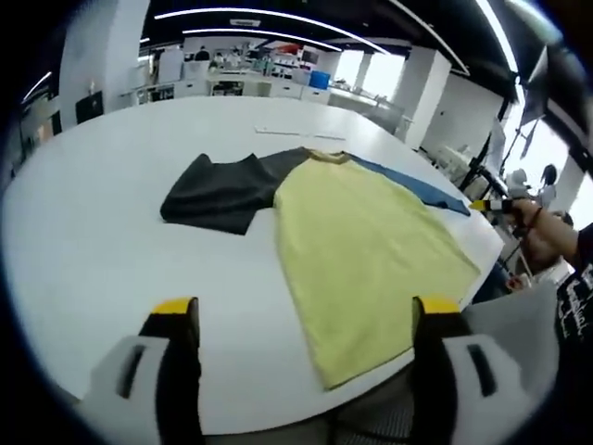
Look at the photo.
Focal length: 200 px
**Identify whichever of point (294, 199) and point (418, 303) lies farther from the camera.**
Point (294, 199).

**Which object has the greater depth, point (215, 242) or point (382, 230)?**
Point (382, 230).

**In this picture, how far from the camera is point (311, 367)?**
141 mm.

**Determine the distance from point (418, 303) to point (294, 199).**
246 mm.

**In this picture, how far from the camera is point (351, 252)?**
254 mm.

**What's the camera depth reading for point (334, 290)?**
208 mm.

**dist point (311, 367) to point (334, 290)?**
91 mm.

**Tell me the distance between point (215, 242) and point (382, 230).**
248 mm.

